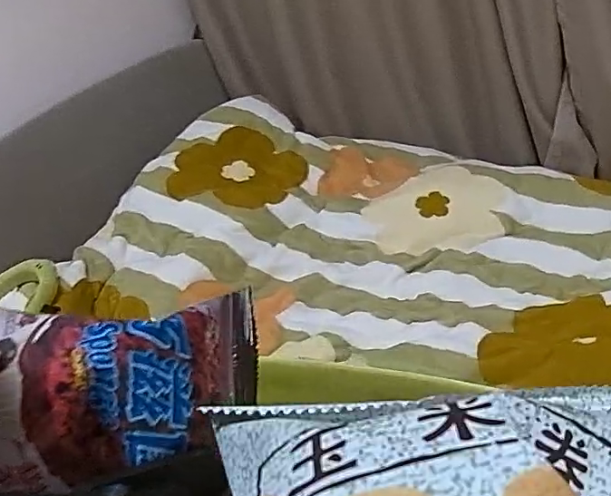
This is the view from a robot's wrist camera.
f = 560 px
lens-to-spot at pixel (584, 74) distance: 1.0 metres.
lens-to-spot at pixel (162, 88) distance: 1.4 metres.
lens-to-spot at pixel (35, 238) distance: 1.2 metres.
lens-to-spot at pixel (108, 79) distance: 1.3 metres.
